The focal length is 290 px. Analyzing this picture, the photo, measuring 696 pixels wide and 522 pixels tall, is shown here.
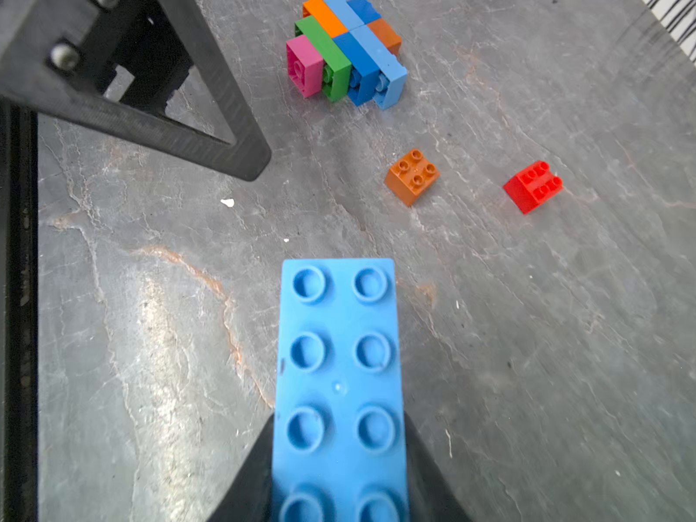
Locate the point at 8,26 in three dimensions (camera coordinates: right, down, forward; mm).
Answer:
(-91, -58, 74)

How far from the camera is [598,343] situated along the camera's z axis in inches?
9.55

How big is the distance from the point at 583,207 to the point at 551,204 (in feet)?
0.107

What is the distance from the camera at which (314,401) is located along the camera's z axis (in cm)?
7.1

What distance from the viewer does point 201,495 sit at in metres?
0.174

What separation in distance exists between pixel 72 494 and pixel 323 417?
204 millimetres

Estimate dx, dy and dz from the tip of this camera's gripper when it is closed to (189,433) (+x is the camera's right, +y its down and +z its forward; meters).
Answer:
(-0.098, 0.052, 0.087)

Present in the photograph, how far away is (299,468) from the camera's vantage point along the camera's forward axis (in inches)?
2.64

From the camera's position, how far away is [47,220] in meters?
0.208

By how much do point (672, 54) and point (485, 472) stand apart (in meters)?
0.509

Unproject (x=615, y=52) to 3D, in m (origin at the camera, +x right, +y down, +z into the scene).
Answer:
(0.318, -0.231, 0.360)

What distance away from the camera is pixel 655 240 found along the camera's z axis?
0.283m

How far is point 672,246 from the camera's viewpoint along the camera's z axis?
283mm

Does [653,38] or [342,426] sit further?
[653,38]

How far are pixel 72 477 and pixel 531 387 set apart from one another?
1.007 ft

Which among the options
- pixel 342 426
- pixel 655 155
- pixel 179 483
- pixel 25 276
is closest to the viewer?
pixel 342 426

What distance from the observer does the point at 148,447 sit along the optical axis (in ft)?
0.580

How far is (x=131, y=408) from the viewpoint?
181 millimetres

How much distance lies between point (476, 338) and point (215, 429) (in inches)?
7.66

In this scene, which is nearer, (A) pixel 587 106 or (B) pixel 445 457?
(B) pixel 445 457

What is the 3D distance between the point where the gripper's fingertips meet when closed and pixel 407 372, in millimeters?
129

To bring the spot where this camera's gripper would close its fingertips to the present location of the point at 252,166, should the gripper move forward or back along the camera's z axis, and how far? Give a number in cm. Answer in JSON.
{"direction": "forward", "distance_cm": 2.3}

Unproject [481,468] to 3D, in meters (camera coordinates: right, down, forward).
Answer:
(0.090, 0.131, 0.202)

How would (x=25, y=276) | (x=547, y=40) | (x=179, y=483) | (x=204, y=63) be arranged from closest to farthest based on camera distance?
(x=204, y=63) < (x=179, y=483) < (x=25, y=276) < (x=547, y=40)

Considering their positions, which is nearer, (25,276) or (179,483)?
(179,483)

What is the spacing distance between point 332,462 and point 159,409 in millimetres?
172

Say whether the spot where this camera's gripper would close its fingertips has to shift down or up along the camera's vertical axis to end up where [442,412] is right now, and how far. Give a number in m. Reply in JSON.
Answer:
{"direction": "down", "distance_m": 0.049}
